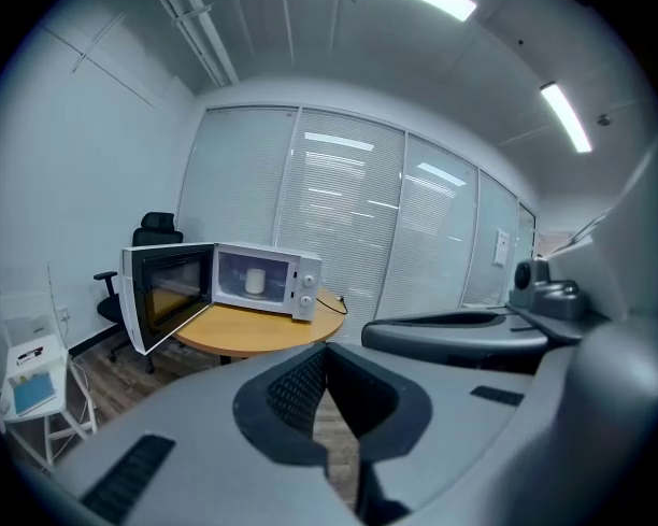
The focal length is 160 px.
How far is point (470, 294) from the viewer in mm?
1704

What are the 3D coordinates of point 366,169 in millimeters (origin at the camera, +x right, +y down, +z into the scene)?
(357, -895, 1405)

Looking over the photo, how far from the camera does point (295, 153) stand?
52.34 inches

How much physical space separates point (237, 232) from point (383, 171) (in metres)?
1.529

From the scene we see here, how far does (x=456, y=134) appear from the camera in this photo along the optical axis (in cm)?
140.7

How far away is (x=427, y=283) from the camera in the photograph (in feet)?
5.284

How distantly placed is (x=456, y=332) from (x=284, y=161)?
5.509 ft

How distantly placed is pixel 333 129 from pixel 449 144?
141.3 centimetres

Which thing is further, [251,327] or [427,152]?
[427,152]

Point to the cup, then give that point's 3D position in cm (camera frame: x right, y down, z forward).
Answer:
[255,280], at (-31.4, 7.4, 65.6)

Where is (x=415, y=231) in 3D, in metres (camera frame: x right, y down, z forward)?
(0.878, -0.315, 1.523)

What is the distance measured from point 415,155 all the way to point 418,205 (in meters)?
0.562

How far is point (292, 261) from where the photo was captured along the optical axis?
606mm

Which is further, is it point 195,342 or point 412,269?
point 412,269

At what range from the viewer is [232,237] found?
1399mm

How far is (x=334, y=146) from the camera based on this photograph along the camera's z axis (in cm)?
135.0

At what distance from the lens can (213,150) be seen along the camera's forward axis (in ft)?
4.084

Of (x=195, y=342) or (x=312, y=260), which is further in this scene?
(x=312, y=260)
